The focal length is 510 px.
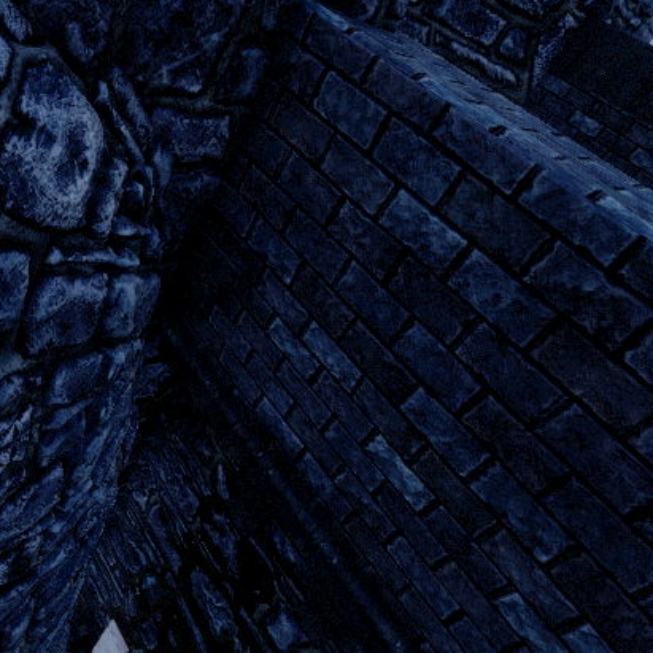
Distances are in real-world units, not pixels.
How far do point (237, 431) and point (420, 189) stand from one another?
216cm

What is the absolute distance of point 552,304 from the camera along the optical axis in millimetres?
2236

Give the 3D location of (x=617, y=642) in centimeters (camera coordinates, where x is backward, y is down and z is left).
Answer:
(-244, 132, -121)

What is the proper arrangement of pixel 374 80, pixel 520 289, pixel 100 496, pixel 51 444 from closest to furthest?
pixel 520 289 → pixel 374 80 → pixel 51 444 → pixel 100 496

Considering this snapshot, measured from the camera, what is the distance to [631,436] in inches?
86.2

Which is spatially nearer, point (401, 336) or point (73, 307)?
point (73, 307)

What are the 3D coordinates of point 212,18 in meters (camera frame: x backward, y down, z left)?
(-2.35, -1.53, 0.57)

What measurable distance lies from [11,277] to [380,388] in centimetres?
191

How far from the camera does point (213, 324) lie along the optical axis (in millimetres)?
3687

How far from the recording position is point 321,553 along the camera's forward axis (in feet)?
11.1

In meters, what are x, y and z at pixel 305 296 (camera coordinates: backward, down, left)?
(-3.06, -0.19, 0.14)

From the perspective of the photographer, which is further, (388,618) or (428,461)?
(388,618)

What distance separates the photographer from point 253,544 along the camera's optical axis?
15.8ft

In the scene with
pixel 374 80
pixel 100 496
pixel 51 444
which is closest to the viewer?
pixel 374 80

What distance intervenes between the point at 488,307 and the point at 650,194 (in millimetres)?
1021

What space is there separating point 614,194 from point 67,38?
2356mm

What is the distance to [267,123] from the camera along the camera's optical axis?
2927 millimetres

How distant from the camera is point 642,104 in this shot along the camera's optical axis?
4873 mm

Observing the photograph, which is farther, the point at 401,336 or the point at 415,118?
the point at 401,336

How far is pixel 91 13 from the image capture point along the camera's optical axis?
1.94 metres

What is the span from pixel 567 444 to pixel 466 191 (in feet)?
3.83

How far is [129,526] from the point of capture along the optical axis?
6.49m

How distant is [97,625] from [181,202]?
7740 mm
